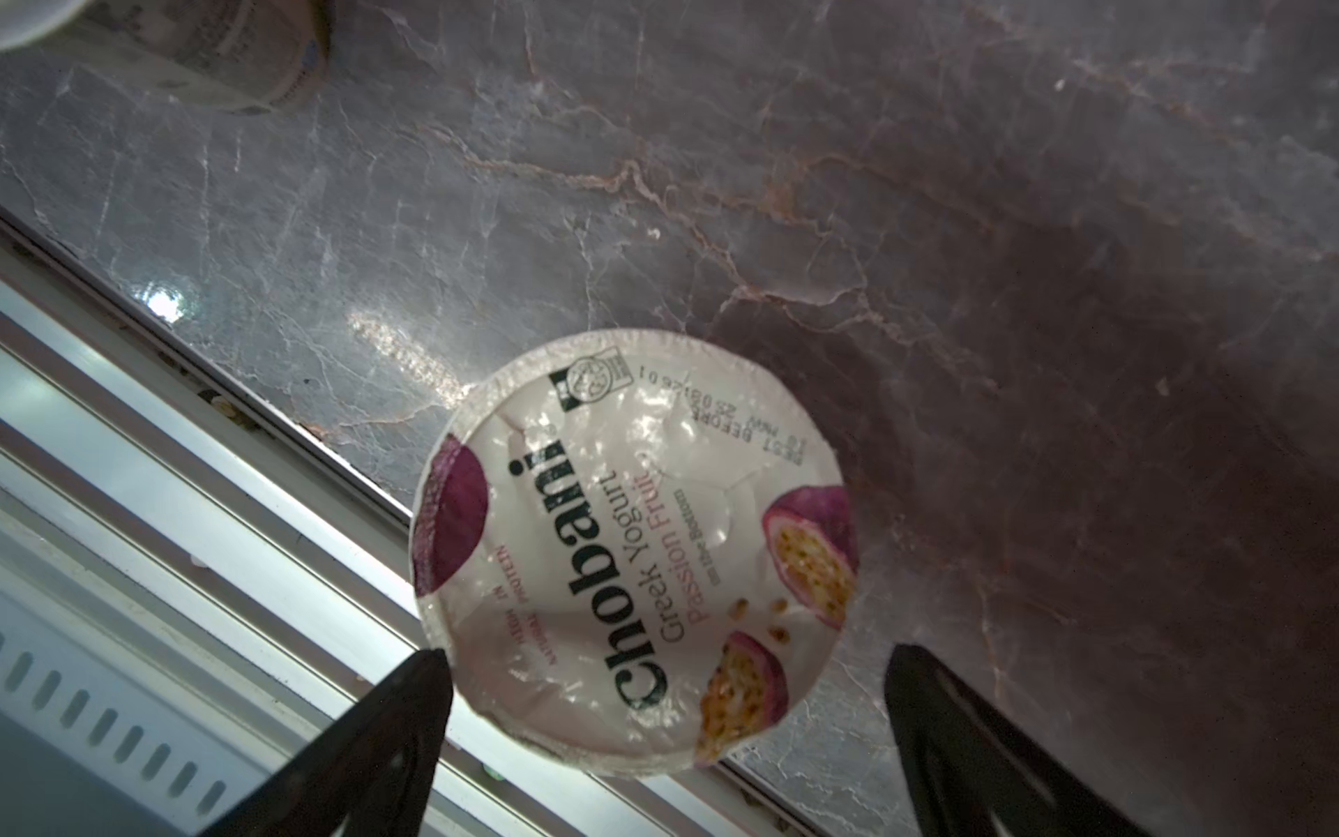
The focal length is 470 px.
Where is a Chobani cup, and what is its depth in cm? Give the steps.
Pixel: (630, 552)
Opposite edges: (519, 357), (745, 741)
Apparent size = √((745 − 519)² + (741 − 357)²) = 446 px
Actual size ≈ 8.3 cm
Distance from the camera = focal length × actual size / apparent size = 470 × 8.3 / 446 = 8.7 cm
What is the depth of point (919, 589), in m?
0.163
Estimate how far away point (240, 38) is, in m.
0.112
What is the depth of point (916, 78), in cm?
13.9
